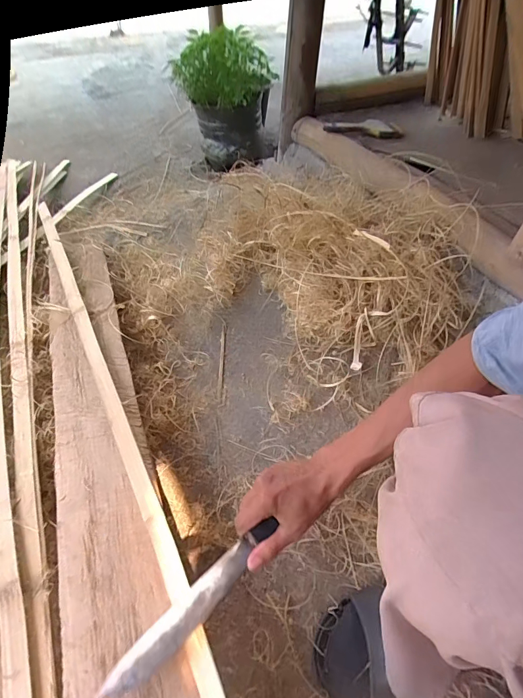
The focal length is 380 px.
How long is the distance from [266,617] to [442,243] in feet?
2.330

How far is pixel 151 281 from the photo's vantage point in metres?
0.823

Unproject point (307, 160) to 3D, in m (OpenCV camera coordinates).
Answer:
(0.133, -0.545, 1.100)

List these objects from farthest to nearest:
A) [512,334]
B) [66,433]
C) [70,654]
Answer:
[66,433] > [70,654] > [512,334]

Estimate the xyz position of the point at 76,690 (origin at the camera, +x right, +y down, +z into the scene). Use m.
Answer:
(-0.178, 0.327, 0.364)

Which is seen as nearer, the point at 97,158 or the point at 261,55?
the point at 261,55

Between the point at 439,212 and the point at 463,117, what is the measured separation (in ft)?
2.121

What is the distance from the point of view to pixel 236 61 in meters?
1.214

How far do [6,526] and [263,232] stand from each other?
0.736m

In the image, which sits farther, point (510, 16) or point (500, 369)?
point (510, 16)

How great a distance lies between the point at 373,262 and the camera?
2.455 feet

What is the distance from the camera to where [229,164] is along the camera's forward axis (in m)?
1.309

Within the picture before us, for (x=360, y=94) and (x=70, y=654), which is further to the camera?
(x=360, y=94)

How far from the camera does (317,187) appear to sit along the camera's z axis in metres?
0.920

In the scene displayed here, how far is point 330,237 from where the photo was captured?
0.800m

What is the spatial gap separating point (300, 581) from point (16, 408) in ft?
1.660

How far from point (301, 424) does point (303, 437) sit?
0.026 metres

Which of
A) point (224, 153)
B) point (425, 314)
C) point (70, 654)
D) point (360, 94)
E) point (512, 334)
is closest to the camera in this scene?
point (512, 334)

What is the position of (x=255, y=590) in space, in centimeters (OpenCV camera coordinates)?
(-0.8, 32.3, 50.8)

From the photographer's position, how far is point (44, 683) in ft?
1.288

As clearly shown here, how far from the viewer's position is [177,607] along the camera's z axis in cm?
39.7

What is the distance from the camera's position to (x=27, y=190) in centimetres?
115.5

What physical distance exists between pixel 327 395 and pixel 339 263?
283 mm
